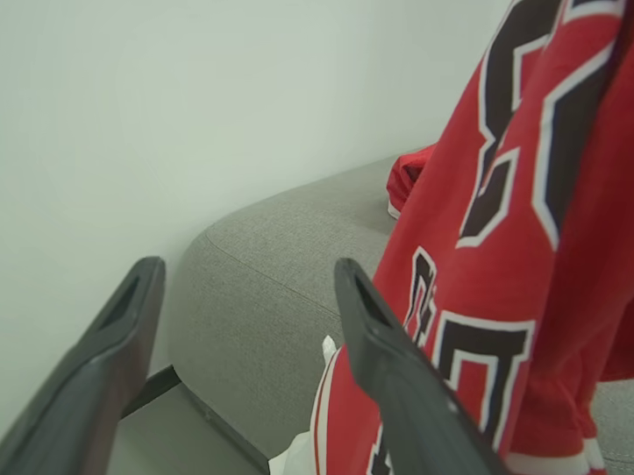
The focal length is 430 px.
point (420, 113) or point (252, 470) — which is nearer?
point (252, 470)

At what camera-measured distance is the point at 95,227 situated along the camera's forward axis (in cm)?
48.7

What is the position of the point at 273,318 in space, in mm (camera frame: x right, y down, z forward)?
(-47, 88, 456)

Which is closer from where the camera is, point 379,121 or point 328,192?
point 328,192

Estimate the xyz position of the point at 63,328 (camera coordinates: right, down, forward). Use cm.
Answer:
(-32.3, 11.7, 49.6)

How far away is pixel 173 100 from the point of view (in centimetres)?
51.5

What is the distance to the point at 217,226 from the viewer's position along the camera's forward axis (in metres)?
0.563

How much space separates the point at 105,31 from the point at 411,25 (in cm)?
64.8

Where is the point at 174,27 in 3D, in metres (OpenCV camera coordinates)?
(-0.164, -0.244, 0.480)

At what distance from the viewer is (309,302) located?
1.464ft

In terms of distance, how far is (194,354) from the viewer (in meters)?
0.541

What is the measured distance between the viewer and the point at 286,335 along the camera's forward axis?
17.56 inches

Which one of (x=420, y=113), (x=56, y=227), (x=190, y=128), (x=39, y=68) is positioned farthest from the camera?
(x=420, y=113)

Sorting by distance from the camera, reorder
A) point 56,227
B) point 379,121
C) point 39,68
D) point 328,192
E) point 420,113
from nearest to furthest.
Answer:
1. point 39,68
2. point 56,227
3. point 328,192
4. point 379,121
5. point 420,113

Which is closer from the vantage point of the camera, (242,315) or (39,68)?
(39,68)

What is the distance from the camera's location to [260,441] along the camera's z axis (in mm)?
498

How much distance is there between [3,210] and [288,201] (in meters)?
0.367

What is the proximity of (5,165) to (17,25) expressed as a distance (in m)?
0.131

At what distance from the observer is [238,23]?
21.82 inches

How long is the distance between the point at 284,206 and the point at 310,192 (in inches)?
2.84

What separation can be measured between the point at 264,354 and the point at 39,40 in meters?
0.388

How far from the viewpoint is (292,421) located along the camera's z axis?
0.455m

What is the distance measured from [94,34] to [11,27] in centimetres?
8.1
